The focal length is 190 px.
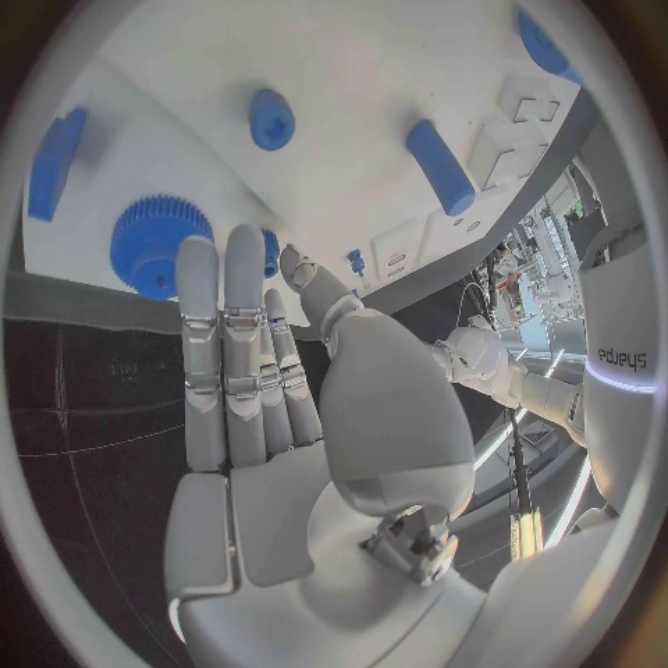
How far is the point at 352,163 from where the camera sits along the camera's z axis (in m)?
0.080

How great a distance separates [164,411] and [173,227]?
0.725m

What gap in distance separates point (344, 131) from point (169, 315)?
0.212 meters

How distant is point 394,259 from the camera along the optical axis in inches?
8.55

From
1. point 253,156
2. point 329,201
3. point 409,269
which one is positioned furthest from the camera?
point 409,269

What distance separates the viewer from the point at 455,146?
0.080m

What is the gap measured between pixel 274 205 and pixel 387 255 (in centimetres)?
15.2

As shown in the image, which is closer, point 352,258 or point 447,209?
point 447,209

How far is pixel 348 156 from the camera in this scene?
2.98 inches

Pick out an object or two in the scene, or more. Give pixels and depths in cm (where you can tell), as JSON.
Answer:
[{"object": "blue gear", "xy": [153, 240]}, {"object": "round blue peg", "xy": [272, 118]}, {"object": "blue cylinder", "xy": [440, 167], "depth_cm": 6.0}]

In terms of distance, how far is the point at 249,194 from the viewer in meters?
0.086

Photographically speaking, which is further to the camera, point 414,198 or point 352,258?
point 352,258

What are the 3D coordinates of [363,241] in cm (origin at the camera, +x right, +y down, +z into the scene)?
(3.5, -7.1, 17.1)

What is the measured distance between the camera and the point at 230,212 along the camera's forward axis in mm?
91

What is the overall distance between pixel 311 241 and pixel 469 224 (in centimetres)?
21.5

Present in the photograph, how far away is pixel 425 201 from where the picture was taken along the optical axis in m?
0.134

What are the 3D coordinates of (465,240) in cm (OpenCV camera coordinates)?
(22.5, -12.2, 24.3)

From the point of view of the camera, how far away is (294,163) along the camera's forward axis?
0.226ft
